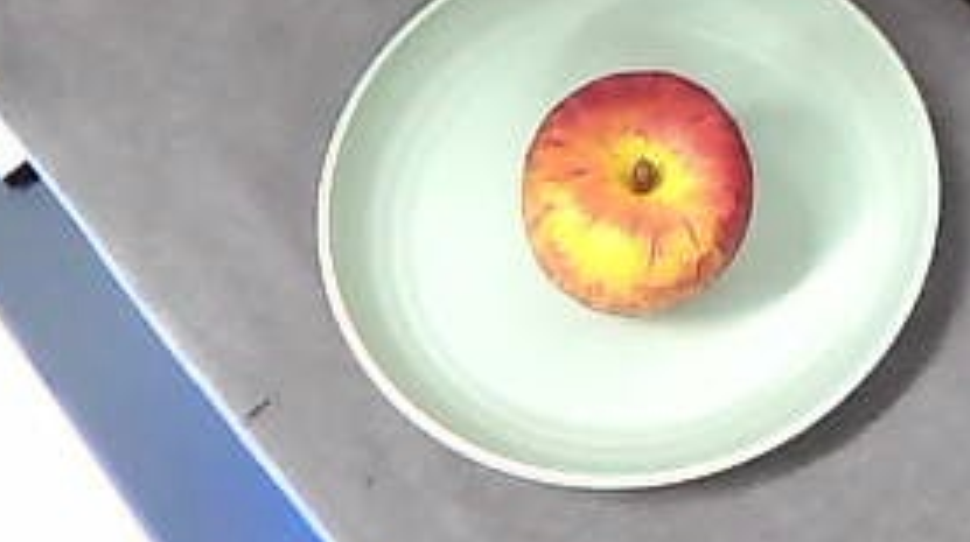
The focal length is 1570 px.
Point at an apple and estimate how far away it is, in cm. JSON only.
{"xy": [635, 166], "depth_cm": 46.6}
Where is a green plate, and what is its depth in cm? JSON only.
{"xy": [558, 393], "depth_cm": 50.4}
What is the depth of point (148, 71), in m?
0.576
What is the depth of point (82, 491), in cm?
51.8
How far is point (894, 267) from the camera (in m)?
0.494
